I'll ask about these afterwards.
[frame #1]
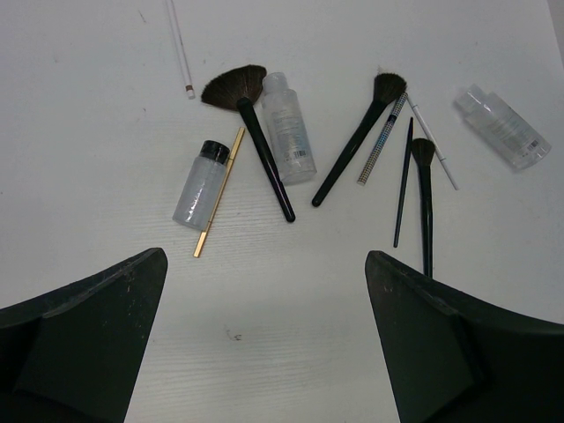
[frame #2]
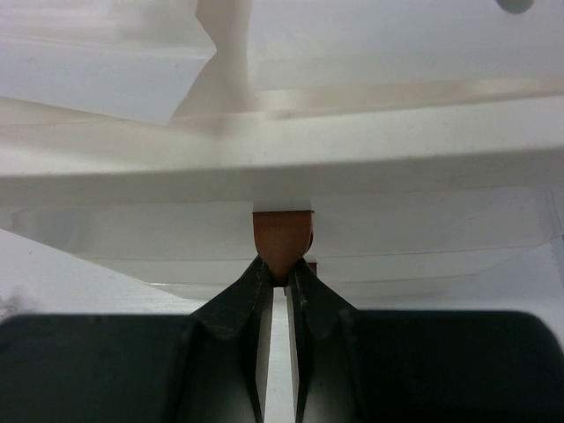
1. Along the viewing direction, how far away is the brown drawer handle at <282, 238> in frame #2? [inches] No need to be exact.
Judging by eye, the brown drawer handle at <282, 238> in frame #2 is 5 in from the camera.
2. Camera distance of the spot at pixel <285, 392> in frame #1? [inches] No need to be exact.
In camera coordinates, the spot at pixel <285, 392> in frame #1 has a depth of 14 in.
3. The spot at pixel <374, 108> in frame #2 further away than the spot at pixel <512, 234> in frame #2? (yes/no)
no
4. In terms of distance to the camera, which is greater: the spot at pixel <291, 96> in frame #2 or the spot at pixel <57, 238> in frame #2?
Of the spot at pixel <291, 96> in frame #2 and the spot at pixel <57, 238> in frame #2, the one sitting further away is the spot at pixel <57, 238> in frame #2.
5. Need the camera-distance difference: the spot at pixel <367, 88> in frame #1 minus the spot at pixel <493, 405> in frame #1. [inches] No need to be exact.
The depth gap between the spot at pixel <493, 405> in frame #1 and the farther spot at pixel <367, 88> in frame #1 is 14 in.
